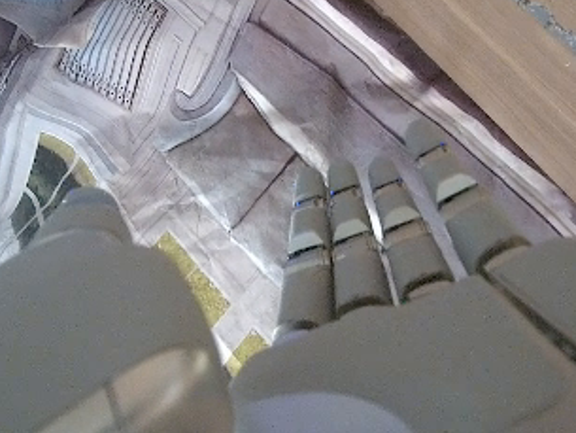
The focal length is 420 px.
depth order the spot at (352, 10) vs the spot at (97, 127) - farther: the spot at (97, 127)
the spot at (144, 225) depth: 66.3 cm
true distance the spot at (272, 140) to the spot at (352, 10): 20.7 cm
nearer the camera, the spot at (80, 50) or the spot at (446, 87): the spot at (446, 87)
